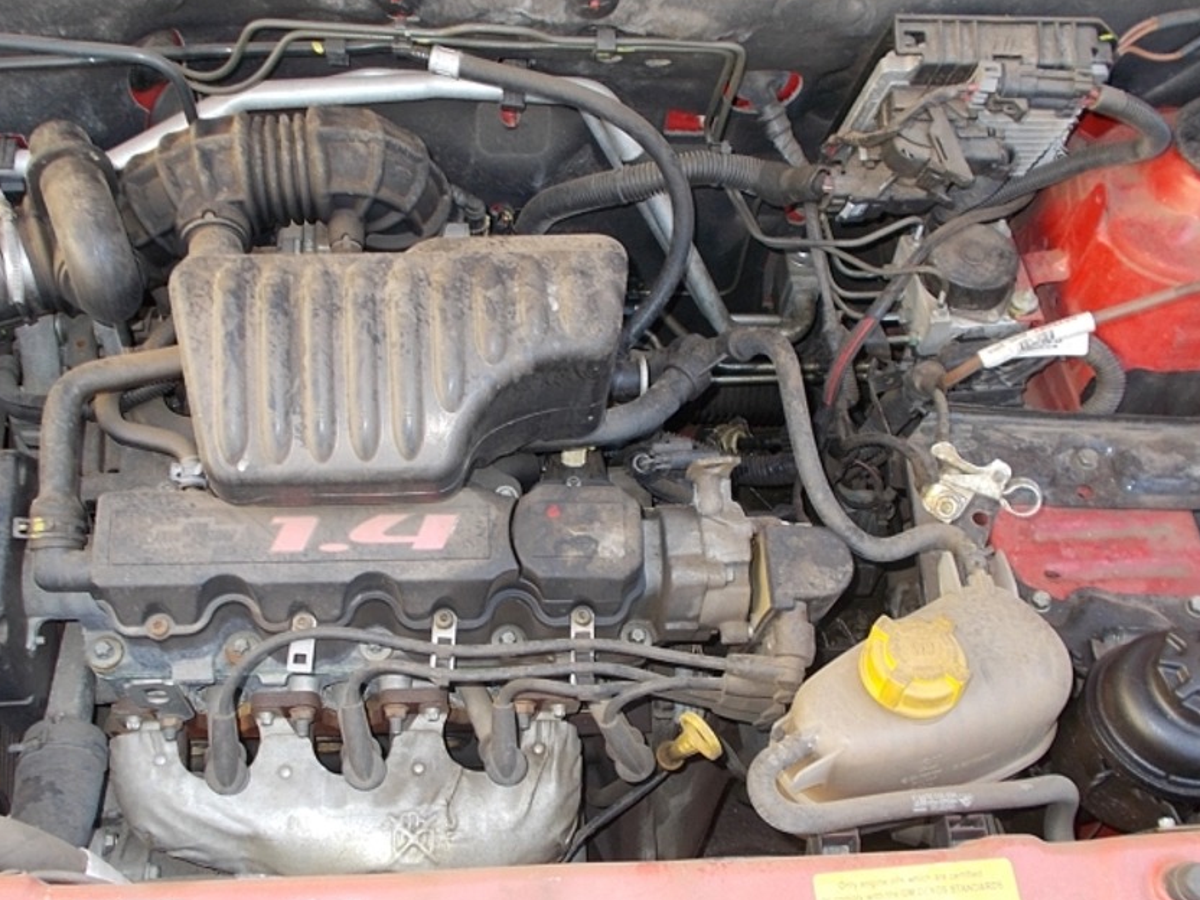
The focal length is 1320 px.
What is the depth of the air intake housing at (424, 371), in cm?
84.5
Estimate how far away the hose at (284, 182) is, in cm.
87.8
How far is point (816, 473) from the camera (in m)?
0.86
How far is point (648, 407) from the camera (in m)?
0.89
